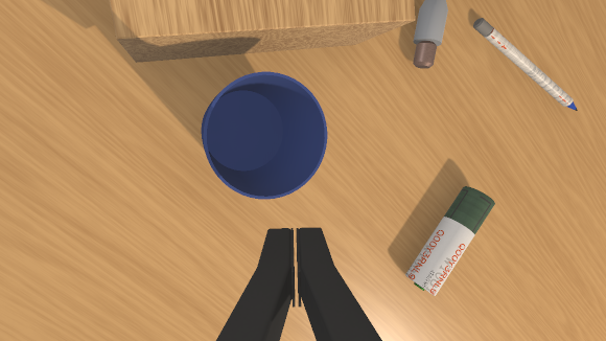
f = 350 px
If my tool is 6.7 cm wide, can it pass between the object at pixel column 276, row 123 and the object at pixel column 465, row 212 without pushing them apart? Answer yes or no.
yes

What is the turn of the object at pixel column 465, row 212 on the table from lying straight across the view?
approx. 53 degrees

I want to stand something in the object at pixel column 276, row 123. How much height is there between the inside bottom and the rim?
approx. 5.4 cm

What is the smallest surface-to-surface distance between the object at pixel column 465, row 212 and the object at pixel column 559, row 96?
approx. 8.7 cm

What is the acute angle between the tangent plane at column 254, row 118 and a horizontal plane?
approx. 0 degrees

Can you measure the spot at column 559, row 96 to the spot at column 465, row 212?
approx. 11.2 cm

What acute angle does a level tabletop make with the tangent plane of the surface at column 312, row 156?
approx. 88 degrees

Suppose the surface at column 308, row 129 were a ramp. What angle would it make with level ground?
approx. 88 degrees

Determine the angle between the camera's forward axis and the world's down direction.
approx. 21 degrees

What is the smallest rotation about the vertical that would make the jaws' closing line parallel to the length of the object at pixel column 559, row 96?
approx. 31 degrees

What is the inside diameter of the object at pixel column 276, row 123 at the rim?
approx. 4.7 cm

